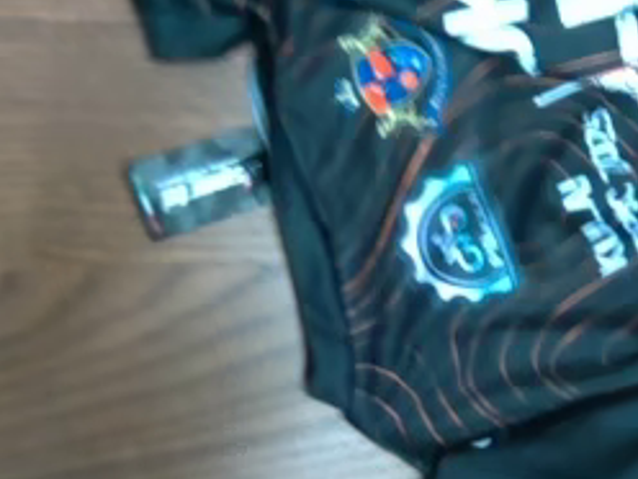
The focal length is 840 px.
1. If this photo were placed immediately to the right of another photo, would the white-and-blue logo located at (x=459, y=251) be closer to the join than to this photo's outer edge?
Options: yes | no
no
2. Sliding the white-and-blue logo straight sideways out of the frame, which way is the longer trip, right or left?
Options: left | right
left
